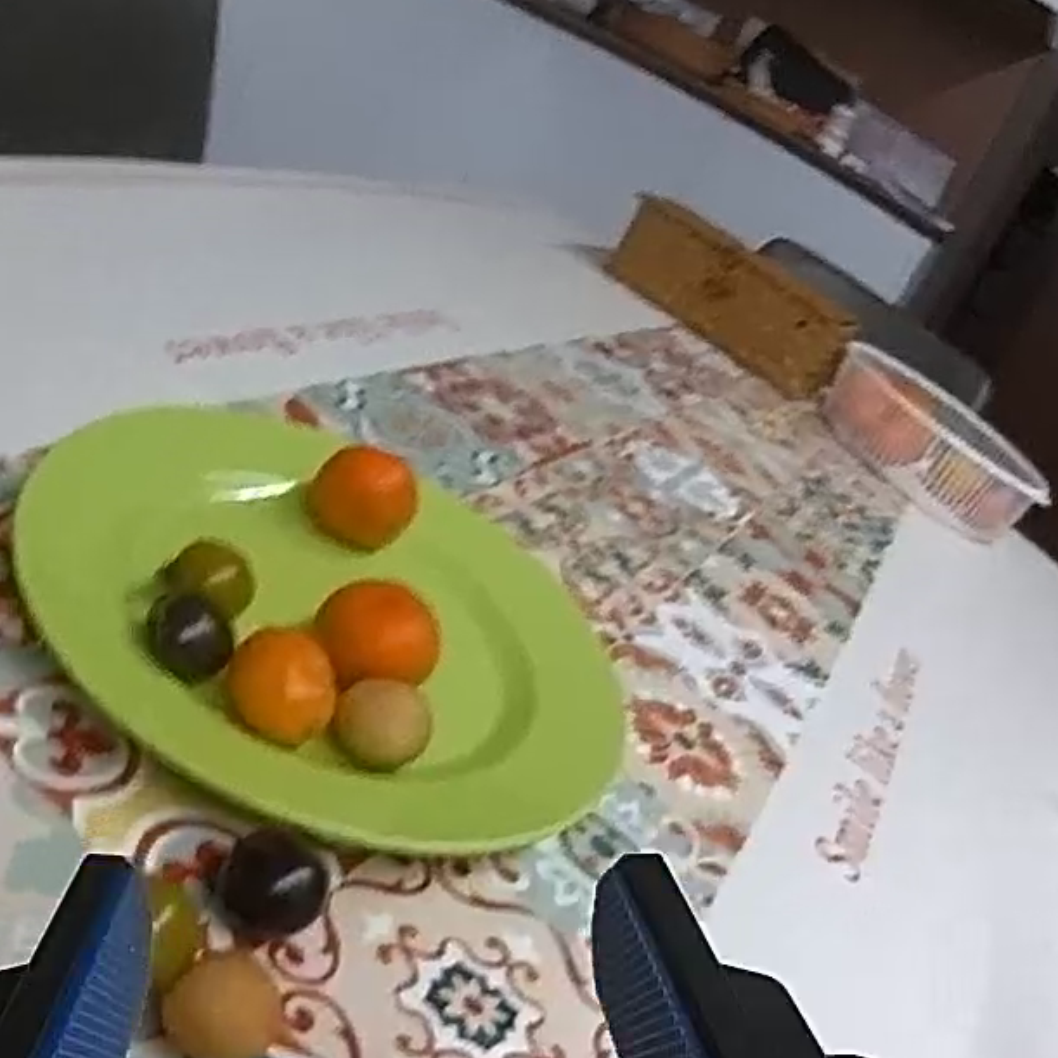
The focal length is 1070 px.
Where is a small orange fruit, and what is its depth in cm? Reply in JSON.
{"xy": [284, 691], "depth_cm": 30.1}
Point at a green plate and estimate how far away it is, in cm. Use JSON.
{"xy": [525, 698], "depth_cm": 37.7}
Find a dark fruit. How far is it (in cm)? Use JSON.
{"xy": [274, 885], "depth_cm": 25.3}
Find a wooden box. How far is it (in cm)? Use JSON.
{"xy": [679, 260], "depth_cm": 105.3}
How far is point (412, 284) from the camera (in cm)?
75.9
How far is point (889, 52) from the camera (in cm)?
185.2
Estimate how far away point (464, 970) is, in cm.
28.1
